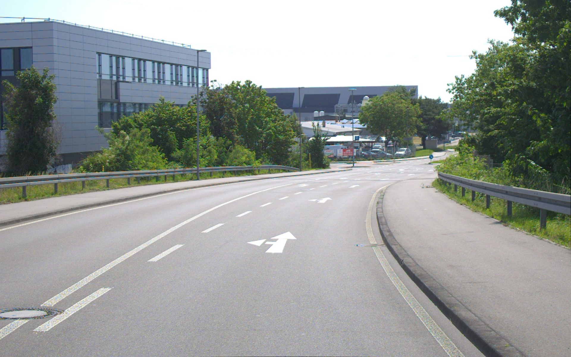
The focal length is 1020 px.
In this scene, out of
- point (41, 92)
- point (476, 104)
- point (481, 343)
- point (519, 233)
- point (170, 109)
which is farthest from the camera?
point (170, 109)

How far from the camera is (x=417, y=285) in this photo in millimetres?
12289

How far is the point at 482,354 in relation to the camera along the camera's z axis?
26.3ft

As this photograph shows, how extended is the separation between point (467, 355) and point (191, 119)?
62346 mm

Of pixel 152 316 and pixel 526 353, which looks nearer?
pixel 526 353

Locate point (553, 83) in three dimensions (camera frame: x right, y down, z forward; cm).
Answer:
(859, -290, 3244)

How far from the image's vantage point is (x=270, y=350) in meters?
8.07

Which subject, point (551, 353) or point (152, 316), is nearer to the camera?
point (551, 353)

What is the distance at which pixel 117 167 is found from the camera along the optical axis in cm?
5224

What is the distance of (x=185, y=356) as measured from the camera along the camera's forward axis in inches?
308

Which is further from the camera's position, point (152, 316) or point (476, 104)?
point (476, 104)

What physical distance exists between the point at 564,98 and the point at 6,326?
21129 mm

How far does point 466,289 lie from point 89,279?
182 inches

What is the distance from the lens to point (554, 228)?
1825 cm

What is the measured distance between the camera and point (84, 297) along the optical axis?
10.7m

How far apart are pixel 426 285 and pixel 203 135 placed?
59.7 metres

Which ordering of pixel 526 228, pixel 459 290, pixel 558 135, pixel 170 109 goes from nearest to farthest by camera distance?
pixel 459 290 → pixel 526 228 → pixel 558 135 → pixel 170 109

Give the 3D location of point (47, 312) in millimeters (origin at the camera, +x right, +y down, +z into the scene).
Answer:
(-2308, 1331, 9949)

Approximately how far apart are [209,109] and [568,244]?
187 ft

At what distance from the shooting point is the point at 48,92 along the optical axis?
43936 mm

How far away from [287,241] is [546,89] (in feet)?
52.0

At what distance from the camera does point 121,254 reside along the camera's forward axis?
15.6 meters

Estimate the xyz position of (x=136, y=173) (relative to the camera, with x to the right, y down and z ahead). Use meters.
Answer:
(-6.99, -0.06, 48.52)
